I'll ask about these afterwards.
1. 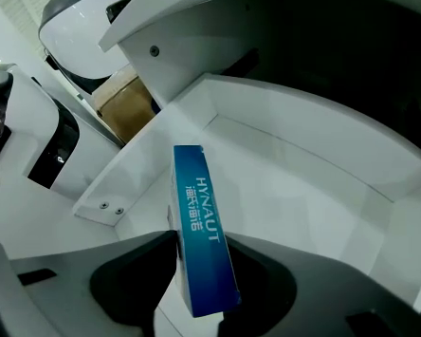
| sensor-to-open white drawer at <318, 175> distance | 0.165 meters. |
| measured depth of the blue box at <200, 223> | 0.085 meters. |
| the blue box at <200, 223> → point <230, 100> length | 0.191 meters. |
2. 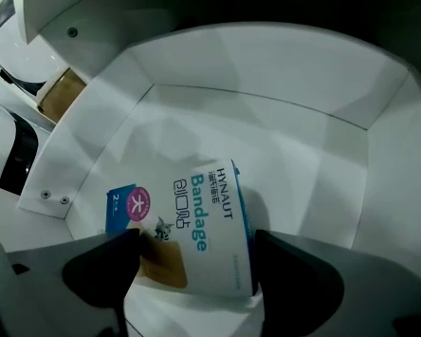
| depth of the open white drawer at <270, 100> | 0.149 meters. |
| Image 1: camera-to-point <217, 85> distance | 0.198 meters. |
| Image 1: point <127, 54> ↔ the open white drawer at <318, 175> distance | 0.283 meters. |
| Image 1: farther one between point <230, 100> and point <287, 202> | Point <230, 100>. |
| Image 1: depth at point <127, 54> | 0.127 meters. |
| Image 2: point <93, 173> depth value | 0.174 meters. |
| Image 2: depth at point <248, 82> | 0.144 meters. |
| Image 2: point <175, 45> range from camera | 0.131 meters. |
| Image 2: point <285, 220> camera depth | 0.105 meters. |
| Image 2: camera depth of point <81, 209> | 0.155 meters. |
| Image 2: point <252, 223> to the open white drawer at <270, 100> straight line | 0.131 meters. |
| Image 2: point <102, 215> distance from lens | 0.144 meters. |
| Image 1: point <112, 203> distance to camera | 0.185 meters. |
